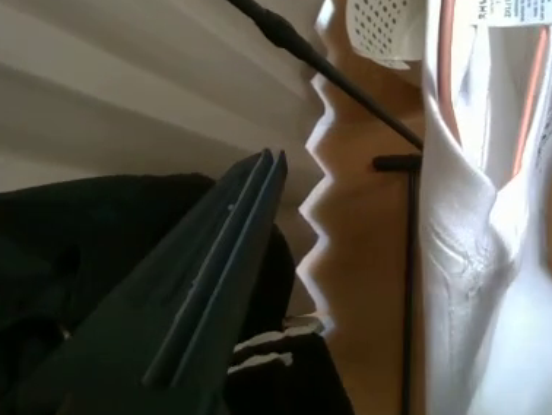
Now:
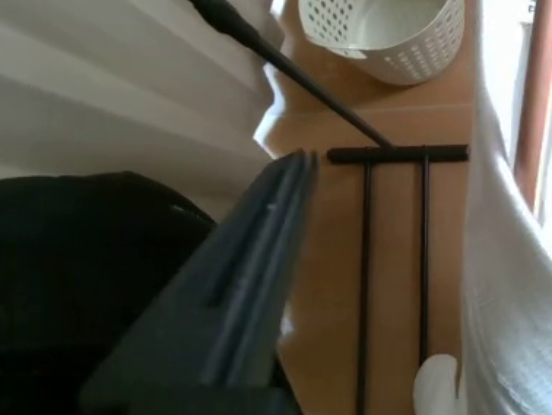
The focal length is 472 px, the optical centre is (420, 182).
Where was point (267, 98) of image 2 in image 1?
[318, 109]
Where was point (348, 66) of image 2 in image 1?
[392, 77]
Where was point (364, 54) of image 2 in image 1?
[407, 65]
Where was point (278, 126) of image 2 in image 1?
[328, 136]
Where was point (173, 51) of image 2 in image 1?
[232, 66]
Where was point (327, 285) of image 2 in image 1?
[373, 288]
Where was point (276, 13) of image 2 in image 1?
[321, 29]
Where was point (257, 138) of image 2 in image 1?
[308, 147]
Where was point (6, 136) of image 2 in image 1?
[92, 144]
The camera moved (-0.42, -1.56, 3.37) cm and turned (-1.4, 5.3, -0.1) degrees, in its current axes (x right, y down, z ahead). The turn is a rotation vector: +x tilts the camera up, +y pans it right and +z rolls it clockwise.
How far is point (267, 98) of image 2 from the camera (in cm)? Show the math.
In image 1: (318, 109)
Lens distortion: small
With the camera's turn undone = (318, 109) rotated by (1.4, -5.3, 0.1) degrees = (271, 95)
Parallax in x = 271 - 267 = 4 px, too small to triangulate
Estimated depth ≈ 137.3 cm
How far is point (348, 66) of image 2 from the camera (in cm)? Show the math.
In image 1: (392, 77)
Lens distortion: small
With the camera's turn undone = (392, 77) rotated by (1.4, -5.3, 0.1) degrees = (348, 64)
Parallax in y = 64 - 66 = -2 px, too small to triangulate
Estimated depth ≈ 140.4 cm
